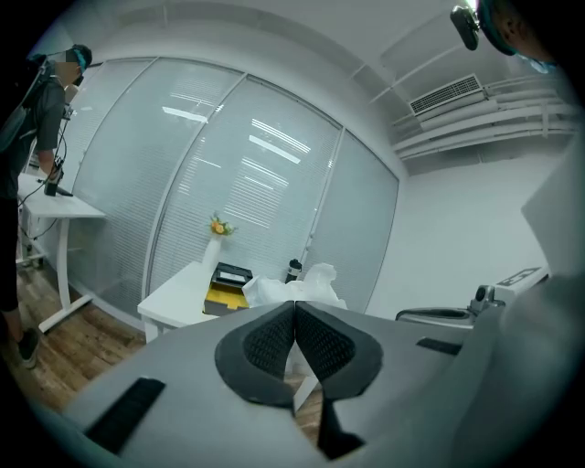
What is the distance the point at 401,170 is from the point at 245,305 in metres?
2.46

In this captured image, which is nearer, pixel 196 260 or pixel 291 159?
pixel 196 260

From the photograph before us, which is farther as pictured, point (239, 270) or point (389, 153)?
point (389, 153)

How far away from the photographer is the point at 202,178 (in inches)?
31.55

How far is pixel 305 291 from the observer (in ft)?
0.39

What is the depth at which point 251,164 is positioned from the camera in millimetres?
922

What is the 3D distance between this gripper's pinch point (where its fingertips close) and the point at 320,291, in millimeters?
17

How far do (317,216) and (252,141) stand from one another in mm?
782

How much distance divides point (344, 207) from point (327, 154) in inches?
20.50

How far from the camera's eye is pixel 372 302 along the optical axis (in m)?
1.45

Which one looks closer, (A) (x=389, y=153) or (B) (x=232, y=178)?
(B) (x=232, y=178)

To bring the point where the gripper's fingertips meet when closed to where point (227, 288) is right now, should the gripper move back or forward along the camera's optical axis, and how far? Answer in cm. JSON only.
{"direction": "forward", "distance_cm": 46.3}

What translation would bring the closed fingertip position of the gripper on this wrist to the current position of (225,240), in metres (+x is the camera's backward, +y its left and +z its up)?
(-0.780, 0.474, 0.003)

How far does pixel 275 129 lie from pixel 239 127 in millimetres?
293

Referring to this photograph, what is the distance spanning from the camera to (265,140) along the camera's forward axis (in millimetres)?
943

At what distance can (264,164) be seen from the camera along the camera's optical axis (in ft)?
3.14

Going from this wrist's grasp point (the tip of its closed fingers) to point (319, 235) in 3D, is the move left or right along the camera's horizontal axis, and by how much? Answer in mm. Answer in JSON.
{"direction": "right", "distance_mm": 214}

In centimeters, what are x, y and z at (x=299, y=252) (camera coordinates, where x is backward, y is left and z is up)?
(-110.0, -5.0, -15.5)

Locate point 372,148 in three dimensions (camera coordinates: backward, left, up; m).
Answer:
(-1.354, -0.941, 1.013)

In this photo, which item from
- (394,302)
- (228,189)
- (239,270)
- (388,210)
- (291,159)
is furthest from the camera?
(388,210)

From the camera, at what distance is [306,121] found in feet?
3.49

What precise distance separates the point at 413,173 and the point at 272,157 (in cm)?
202.1

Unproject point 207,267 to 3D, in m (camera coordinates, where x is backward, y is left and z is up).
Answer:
(-0.718, 0.503, -0.198)

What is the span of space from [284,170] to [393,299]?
174.3 cm

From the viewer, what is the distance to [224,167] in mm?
851

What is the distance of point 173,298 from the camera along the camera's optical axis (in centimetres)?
36.4

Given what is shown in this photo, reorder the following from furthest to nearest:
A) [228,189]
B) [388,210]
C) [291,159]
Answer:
[388,210], [291,159], [228,189]
